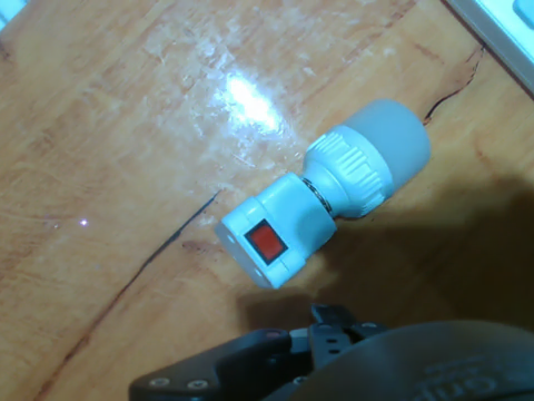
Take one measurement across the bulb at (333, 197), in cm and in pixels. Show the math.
Actual size ≈ 3.8 cm
Endpoints: (304, 161), (349, 217)
Size in the image = sqrt((349 - 304)^2 + (217 - 161)^2) = 72 px
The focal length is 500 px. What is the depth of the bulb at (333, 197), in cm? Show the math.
Depth = focal length * actual size / size in the image = 500 * 3.8 / 72 = 26.4 cm
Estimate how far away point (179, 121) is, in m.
0.312
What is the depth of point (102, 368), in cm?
32.7
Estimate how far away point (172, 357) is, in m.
0.323
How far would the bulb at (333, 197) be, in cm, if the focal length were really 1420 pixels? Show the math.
Depth = focal length * actual size / size in the image = 1420 * 3.8 / 72 = 74.9 cm
